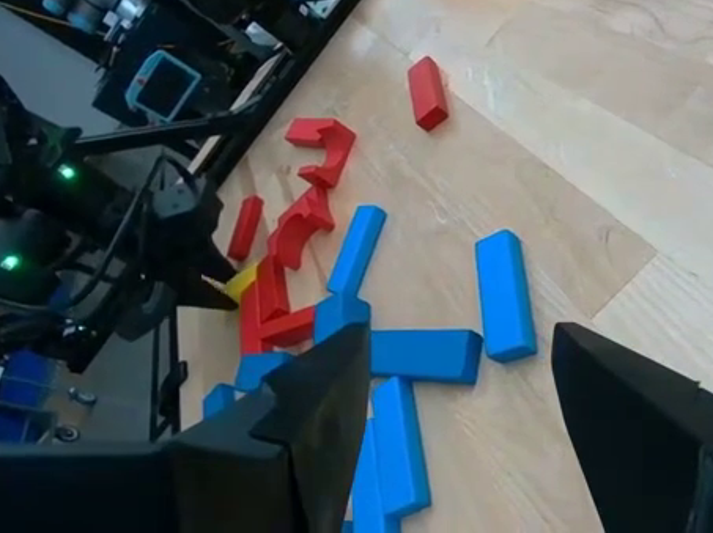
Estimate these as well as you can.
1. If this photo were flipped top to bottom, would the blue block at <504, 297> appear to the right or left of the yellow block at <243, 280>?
right
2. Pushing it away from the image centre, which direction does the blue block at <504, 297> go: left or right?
right
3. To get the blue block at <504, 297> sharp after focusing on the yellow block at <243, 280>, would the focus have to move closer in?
yes
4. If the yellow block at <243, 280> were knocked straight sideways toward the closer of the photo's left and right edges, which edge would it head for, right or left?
left
